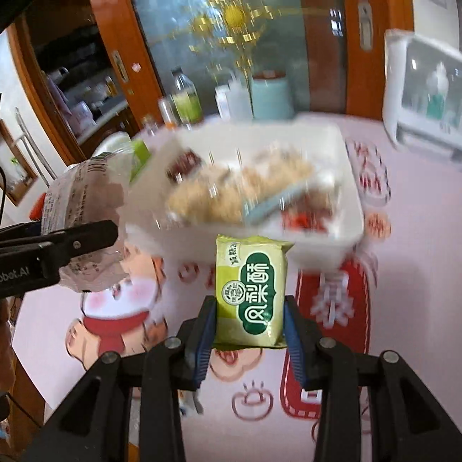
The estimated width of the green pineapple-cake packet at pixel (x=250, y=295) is 3.7 cm.
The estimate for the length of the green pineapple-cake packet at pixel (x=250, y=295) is 6.1 cm.
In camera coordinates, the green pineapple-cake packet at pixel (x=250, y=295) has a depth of 11.2 cm.
